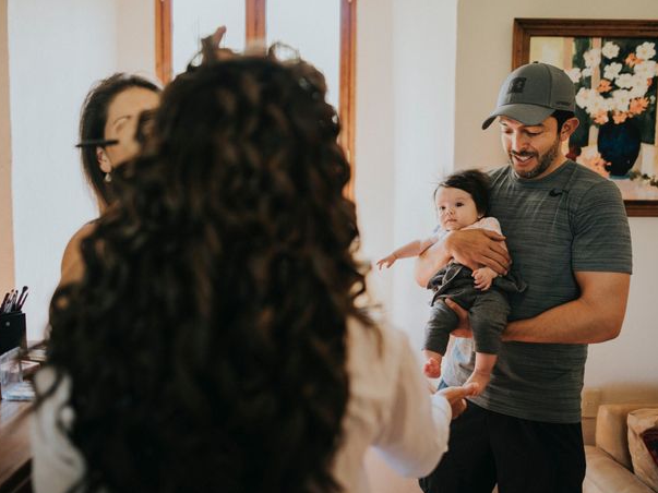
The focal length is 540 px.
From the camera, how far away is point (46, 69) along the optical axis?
8.06 feet

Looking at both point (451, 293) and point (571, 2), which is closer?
point (451, 293)

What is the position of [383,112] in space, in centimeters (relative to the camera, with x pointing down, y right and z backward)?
(-90, 37, -366)

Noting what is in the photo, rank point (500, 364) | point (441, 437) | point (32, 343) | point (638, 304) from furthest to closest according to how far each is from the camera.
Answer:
point (638, 304) > point (32, 343) > point (500, 364) > point (441, 437)

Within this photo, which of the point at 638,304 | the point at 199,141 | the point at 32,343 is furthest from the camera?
the point at 638,304

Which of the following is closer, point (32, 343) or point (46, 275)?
point (32, 343)

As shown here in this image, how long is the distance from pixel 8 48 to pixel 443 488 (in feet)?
7.53

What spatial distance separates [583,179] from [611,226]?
172 mm

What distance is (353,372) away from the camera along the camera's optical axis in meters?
0.73

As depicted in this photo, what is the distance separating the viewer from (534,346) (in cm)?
160

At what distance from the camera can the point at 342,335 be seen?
700 mm

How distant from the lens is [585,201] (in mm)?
1529

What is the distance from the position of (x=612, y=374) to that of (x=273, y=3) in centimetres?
306

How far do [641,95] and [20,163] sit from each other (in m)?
2.68

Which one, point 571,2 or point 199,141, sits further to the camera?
point 571,2

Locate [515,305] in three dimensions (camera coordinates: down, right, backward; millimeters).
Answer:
(178, 559, -1624)

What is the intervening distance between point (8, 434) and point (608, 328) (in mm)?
1532

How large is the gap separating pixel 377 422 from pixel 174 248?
14.6 inches

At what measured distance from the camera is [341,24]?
3.69 meters

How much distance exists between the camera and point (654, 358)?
251 cm

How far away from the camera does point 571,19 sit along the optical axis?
2.33 metres

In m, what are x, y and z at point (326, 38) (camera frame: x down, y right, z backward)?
(-1.43, -0.01, -3.73)

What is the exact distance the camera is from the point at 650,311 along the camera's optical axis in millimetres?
2492
